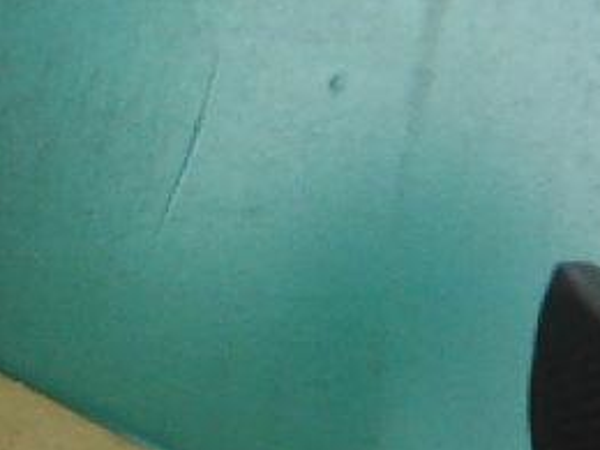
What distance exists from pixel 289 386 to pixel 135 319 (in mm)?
42

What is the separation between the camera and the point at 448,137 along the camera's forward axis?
28.6 centimetres

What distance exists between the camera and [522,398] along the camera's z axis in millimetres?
287

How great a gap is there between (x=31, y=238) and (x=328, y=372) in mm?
84

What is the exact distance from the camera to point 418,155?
287mm

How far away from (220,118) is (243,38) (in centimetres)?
2.2

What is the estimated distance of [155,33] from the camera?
0.29 meters

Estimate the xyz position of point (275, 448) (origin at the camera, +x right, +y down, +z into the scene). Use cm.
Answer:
(-0.7, 5.4, 29.4)

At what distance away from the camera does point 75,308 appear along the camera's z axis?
0.980 ft

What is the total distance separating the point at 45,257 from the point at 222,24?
7.7cm

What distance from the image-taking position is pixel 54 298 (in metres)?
0.30

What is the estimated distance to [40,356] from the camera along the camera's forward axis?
0.30m

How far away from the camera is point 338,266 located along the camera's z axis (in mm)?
290

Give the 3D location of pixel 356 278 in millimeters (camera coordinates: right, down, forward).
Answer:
(14, 13, 290)

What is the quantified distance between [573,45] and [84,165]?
127 mm

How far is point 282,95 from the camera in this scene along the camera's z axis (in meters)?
0.29

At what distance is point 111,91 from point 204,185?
35 millimetres

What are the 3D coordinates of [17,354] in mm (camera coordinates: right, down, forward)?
(-74, 34, 301)
